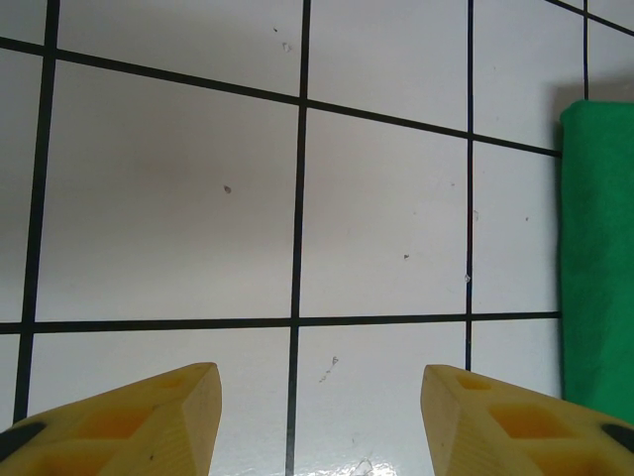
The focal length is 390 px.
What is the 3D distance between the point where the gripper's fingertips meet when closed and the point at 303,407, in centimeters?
8.9

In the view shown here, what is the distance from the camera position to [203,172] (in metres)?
0.162

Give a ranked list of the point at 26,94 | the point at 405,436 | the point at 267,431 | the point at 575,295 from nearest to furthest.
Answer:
the point at 26,94
the point at 267,431
the point at 405,436
the point at 575,295

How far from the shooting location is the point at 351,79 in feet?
0.625

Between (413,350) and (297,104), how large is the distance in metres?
0.132

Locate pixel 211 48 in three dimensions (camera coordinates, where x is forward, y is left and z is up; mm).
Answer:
(166, 44, 82)

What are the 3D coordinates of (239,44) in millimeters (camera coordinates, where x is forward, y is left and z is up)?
(170, 33, 86)

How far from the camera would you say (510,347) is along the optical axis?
0.729 ft

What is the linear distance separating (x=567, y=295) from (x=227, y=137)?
216mm

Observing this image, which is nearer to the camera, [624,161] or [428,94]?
[428,94]

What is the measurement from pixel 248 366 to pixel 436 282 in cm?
10.4

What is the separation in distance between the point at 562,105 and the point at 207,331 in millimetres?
253

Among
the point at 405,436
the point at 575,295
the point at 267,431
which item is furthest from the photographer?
the point at 575,295

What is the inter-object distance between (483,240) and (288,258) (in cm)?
11.5

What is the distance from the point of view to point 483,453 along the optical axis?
6.3 centimetres

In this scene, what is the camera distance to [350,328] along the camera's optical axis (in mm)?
184

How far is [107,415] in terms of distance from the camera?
0.231 ft

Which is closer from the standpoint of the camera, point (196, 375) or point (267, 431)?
point (196, 375)

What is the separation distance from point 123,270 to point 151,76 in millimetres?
78

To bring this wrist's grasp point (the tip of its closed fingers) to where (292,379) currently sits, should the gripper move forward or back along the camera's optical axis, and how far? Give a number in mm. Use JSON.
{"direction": "forward", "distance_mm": 79}

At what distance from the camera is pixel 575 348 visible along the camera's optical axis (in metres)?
0.234

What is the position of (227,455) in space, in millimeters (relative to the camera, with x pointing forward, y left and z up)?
(160, 36, -89)

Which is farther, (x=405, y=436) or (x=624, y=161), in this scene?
(x=624, y=161)

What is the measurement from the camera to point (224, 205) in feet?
0.540

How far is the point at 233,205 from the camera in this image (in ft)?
0.545

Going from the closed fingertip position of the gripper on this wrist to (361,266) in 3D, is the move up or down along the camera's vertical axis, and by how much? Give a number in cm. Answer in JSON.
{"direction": "up", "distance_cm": 2.2}

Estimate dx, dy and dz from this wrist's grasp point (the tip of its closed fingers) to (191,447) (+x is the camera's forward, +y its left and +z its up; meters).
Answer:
(-0.019, 0.025, -0.005)
